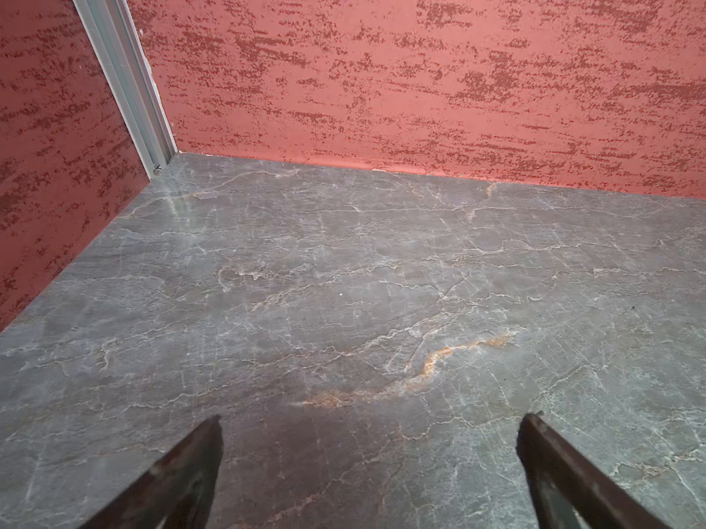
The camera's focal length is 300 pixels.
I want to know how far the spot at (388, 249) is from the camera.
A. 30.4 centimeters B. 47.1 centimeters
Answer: A. 30.4 centimeters
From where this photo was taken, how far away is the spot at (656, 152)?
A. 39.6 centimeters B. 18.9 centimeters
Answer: A. 39.6 centimeters
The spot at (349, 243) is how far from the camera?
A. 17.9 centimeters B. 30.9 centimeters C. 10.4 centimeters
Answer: B. 30.9 centimeters
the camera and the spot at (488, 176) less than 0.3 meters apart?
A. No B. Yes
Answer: A. No
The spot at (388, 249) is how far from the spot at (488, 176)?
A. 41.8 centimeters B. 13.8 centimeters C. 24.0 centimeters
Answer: C. 24.0 centimeters
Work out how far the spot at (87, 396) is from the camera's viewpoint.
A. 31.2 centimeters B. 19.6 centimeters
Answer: B. 19.6 centimeters
